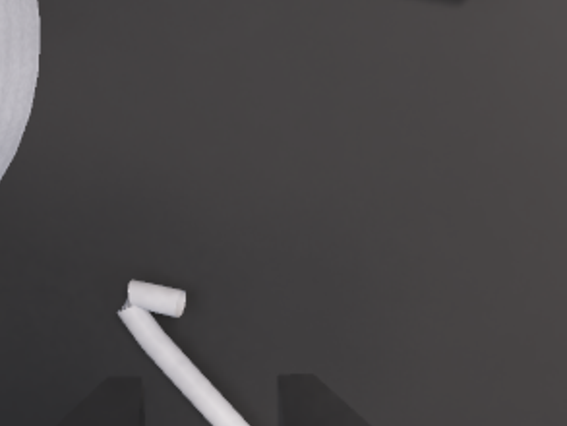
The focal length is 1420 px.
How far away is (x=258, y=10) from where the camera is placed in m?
0.20

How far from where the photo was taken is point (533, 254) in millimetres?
196

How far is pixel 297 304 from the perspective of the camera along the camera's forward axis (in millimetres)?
206

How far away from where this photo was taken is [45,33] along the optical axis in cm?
21.2
